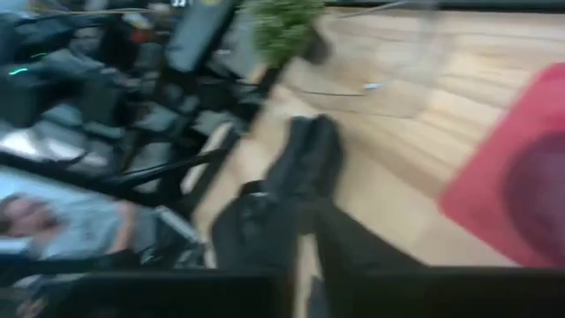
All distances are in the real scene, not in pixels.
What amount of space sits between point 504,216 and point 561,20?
0.258m

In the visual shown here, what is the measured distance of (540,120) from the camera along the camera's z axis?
0.296 m

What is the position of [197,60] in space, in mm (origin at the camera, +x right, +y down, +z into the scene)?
(-301, -363, 1035)

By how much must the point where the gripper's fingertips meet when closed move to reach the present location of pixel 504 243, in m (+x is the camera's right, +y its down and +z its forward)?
(0.217, 0.066, 0.177)

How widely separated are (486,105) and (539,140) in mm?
95

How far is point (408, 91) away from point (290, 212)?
0.453 m

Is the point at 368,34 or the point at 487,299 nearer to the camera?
the point at 487,299

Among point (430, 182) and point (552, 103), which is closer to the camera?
point (552, 103)

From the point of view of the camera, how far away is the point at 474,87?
39.3 centimetres

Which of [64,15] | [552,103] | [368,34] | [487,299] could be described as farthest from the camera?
[368,34]

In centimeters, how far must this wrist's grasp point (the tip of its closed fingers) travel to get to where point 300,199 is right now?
44.1

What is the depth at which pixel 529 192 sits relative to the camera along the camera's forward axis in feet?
0.902

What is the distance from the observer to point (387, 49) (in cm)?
53.6

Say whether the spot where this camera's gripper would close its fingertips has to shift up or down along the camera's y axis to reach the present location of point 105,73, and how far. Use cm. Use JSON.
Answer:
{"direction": "up", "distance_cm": 12.5}

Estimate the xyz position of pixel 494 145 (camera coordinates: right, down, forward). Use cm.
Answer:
(23.7, -1.7, 31.1)

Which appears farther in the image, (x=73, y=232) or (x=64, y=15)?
(x=73, y=232)

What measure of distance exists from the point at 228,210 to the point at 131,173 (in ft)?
1.057

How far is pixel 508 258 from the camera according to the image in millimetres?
300

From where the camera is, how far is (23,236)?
135.1 centimetres

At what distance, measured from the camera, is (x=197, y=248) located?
0.786 m

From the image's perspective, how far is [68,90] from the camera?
34.3cm

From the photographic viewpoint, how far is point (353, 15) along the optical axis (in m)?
0.650

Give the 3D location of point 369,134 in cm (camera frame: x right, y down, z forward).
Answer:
(15.6, -4.5, 49.6)

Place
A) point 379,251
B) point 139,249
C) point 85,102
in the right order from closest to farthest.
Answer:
point 379,251, point 85,102, point 139,249

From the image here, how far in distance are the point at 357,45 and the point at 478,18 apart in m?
0.225

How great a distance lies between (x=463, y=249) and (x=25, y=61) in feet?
1.813

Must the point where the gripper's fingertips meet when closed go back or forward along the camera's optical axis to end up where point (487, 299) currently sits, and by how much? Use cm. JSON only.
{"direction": "back", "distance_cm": 7.4}
